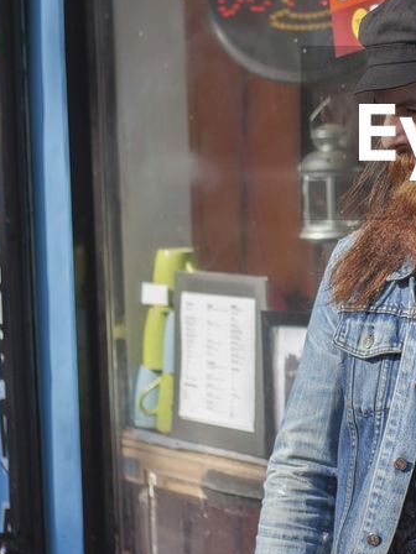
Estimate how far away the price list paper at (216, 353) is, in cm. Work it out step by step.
Opposite edges: (220, 294), (218, 428)
Physical size ≈ 33.0 cm
Size in pixels = √((220 − 218)² + (428 − 294)²) = 134 px
Focal length ≈ 1720 px
Depth = focal length × physical size / size in pixels = 1720 × 33.0 / 134 = 423.6 cm
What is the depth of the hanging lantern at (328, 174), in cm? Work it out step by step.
Opposite edges: (324, 105), (324, 244)
Physical size ≈ 31.6 cm
Size in pixels = 244 − 105 = 139 px
Depth = focal length × physical size / size in pixels = 1720 × 31.6 / 139 = 391.0 cm
